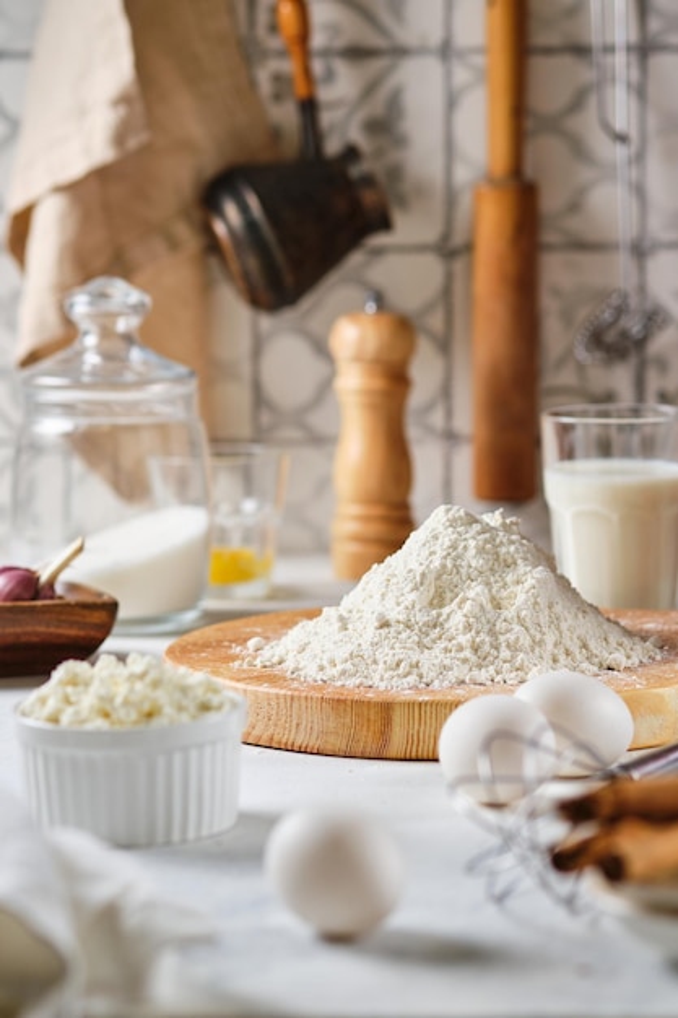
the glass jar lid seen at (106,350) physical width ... 0.1 meters
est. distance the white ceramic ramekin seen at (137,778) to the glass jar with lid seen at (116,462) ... 0.4 meters
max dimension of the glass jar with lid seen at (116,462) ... 0.2 meters
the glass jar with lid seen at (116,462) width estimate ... 0.1 meters
